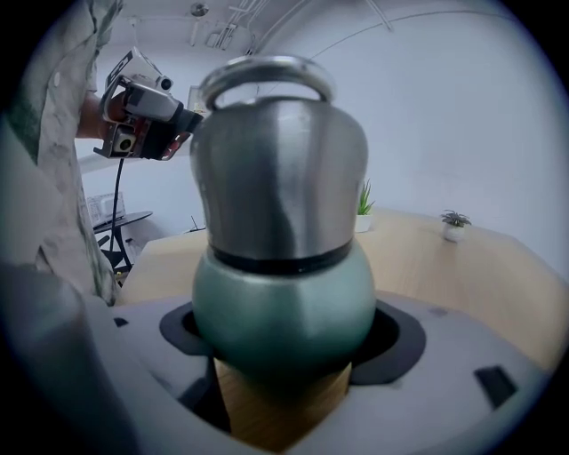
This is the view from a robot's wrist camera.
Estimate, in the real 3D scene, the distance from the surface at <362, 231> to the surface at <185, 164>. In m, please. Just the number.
1.89
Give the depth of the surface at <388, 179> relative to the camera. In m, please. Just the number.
0.66
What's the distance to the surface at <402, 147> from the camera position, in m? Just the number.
0.54
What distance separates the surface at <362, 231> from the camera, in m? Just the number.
0.32
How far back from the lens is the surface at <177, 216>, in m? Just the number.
1.40
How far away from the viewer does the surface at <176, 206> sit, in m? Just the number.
1.37
